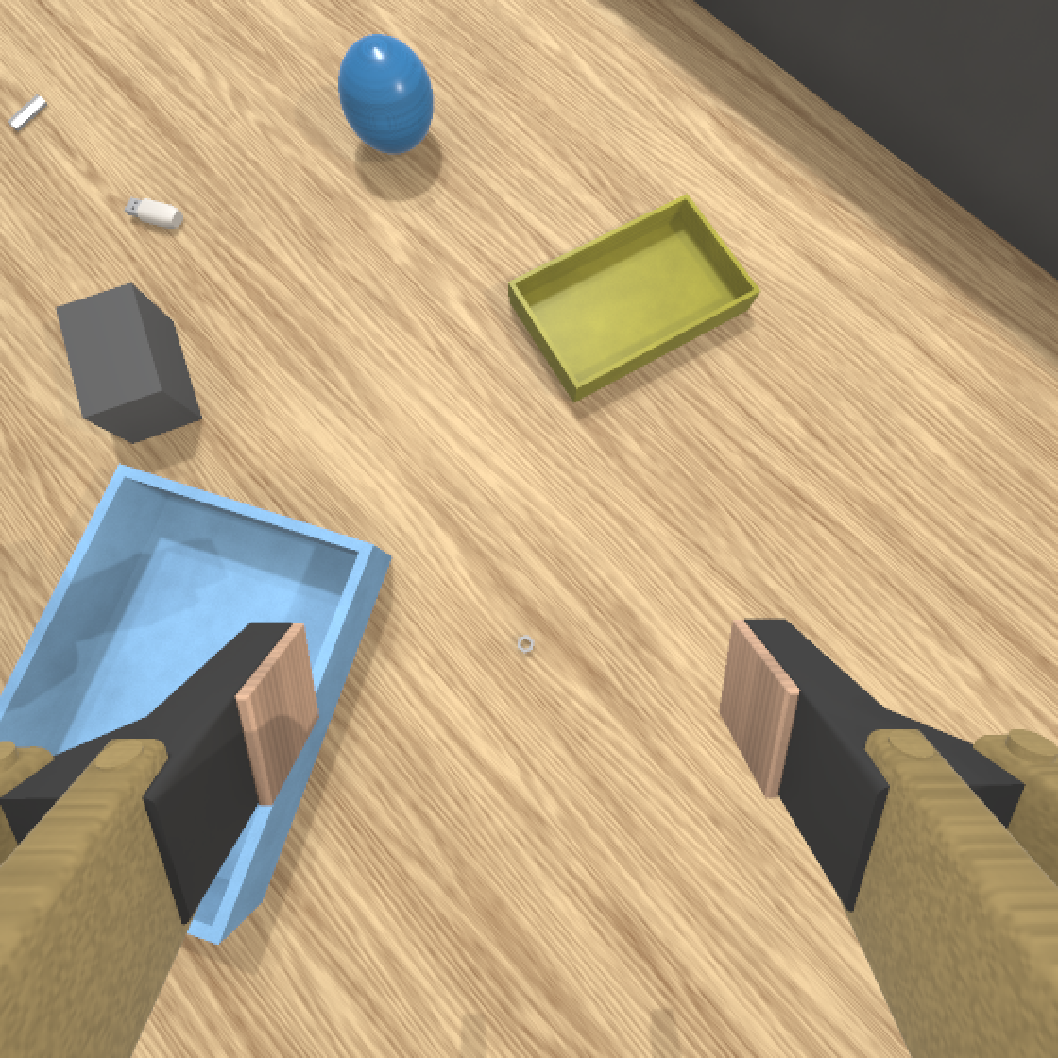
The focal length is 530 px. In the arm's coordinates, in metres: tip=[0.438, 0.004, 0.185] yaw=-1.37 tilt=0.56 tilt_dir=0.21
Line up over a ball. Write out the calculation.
Ball: pixel (386, 93)
Going straight down, the gripper lands at: (523, 652)
Offset right in the picture ≈ -0.089 m
Offset up in the picture ≈ 0.368 m
Picture right, in the arm's axes = (cos(yaw), sin(yaw)) = (cos(-1.37), sin(-1.37)) = (0.199, -0.980)
Picture up, in the arm's axes = (-sin(yaw), cos(yaw)) = (0.980, 0.199)
Move = offset right × picture right + offset up × picture up = -0.089 × (0.199, -0.980) + 0.368 × (0.980, 0.199) = (0.343, 0.160) m
Target = tip + move = (0.438, 0.004) + (0.343, 0.160) = (0.781, 0.164) m
Length of the move = √(0.343² + 0.160²) = 0.378 m
Lined up already (within 0.02 m)? 0.378 ≥ 0.02, so no
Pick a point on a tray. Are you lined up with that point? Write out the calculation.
Tray: pixel (170, 618)
Going straight down, the gripper lands at: (523, 652)
Offset right in the picture ≈ -0.220 m
Offset up in the picture ≈ 0.023 m
Picture right, in the arm's axes = (cos(yaw), sin(yaw)) = (cos(-1.37), sin(-1.37)) = (0.199, -0.980)
Picture up, in the arm's axes = (-sin(yaw), cos(yaw)) = (0.980, 0.199)
Move = offset right × picture right + offset up × picture up = -0.220 × (0.199, -0.980) + 0.023 × (0.980, 0.199) = (-0.021, 0.220) m
Target = tip + move = (0.438, 0.004) + (-0.021, 0.220) = (0.417, 0.224) m
Length of the move = √((-0.021)² + 0.220²) = 0.221 m
Lined up (within 0.02 m)? 0.221 ≥ 0.02, so no
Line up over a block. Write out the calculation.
Block: pixel (127, 365)
Going straight down, the gripper lands at: (523, 652)
Offset right in the picture ≈ -0.242 m
Offset up in the picture ≈ 0.175 m
Picture right, in the arm's axes = (cos(yaw), sin(yaw)) = (cos(-1.37), sin(-1.37)) = (0.199, -0.980)
Picture up, in the arm's axes = (-sin(yaw), cos(yaw)) = (0.980, 0.199)
Move = offset right × picture right + offset up × picture up = -0.242 × (0.199, -0.980) + 0.175 × (0.980, 0.199) = (0.123, 0.272) m
Target = tip + move = (0.438, 0.004) + (0.123, 0.272) = (0.561, 0.276) m
Length of the move = √(0.123² + 0.272²) = 0.299 m
Lined up already (within 0.02 m)? 0.299 ≥ 0.02, so no
